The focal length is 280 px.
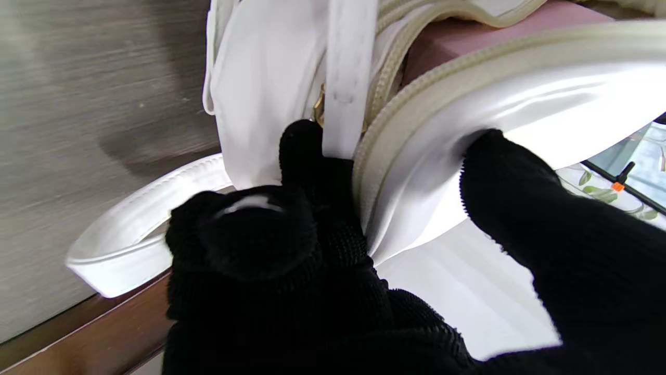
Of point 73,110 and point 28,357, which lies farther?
point 28,357

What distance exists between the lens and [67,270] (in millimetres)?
152

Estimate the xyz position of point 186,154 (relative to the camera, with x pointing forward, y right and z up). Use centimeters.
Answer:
(15.0, -8.2, 1.6)

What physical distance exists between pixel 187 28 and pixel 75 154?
0.227 feet

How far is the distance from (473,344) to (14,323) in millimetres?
522

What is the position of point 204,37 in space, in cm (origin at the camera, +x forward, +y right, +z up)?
(11.7, -5.6, 6.1)

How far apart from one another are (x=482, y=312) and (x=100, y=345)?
51.4 cm

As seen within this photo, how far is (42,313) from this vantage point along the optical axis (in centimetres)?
16.1

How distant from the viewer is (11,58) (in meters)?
0.085

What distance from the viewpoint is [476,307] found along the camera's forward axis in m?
0.489

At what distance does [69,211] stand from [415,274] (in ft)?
1.623

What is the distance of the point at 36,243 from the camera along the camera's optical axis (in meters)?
0.130

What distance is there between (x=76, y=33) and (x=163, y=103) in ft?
0.122

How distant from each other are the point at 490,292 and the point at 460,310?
0.074m

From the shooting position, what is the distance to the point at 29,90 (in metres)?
0.093

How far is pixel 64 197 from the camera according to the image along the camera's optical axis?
124 mm

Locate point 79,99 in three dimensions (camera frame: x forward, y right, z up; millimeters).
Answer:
(104, -96, 31)

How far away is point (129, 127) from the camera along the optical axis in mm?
122

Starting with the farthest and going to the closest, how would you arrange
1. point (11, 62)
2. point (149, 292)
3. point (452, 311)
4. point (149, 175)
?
point (452, 311)
point (149, 292)
point (149, 175)
point (11, 62)

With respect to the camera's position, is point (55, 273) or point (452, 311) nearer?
point (55, 273)

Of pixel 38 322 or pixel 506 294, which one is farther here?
pixel 506 294

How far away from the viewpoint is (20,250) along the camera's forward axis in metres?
0.127

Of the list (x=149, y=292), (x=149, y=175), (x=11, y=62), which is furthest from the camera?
(x=149, y=292)
